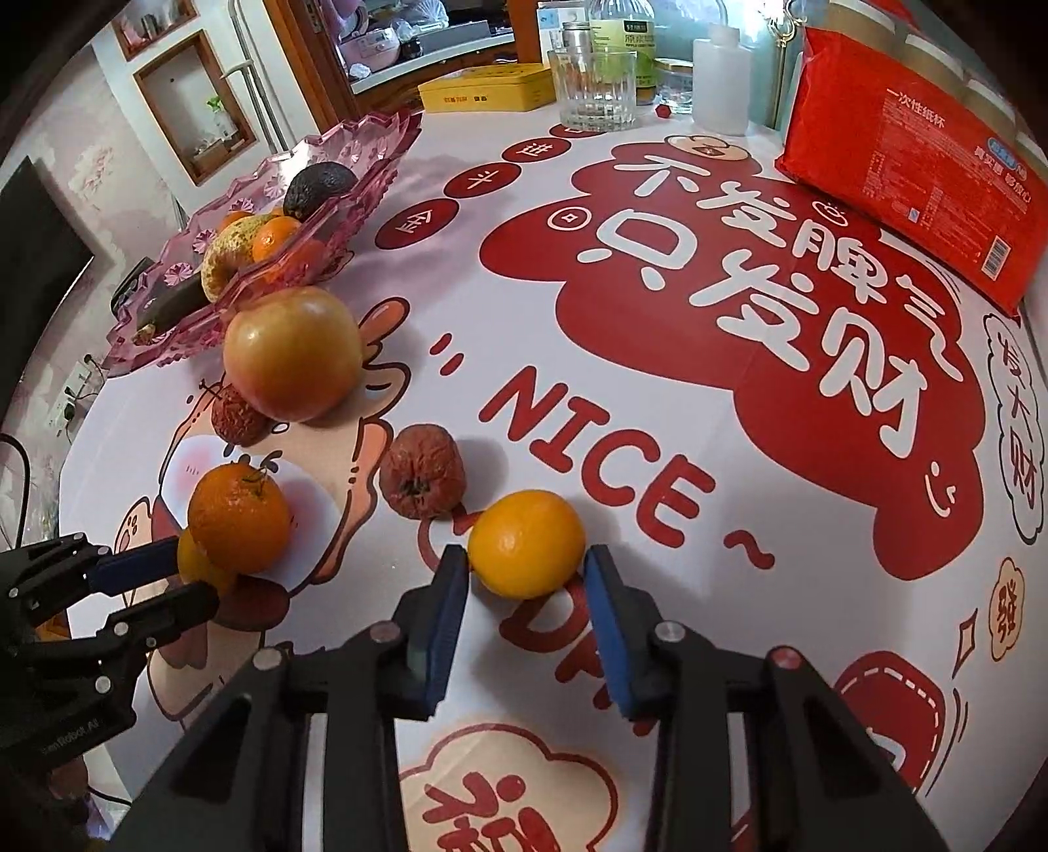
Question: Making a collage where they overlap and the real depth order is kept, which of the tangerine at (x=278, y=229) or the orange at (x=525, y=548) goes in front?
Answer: The orange.

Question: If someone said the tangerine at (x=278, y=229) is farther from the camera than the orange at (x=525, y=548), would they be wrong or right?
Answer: Right.

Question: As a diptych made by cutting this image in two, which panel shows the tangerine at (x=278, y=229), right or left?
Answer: Left.

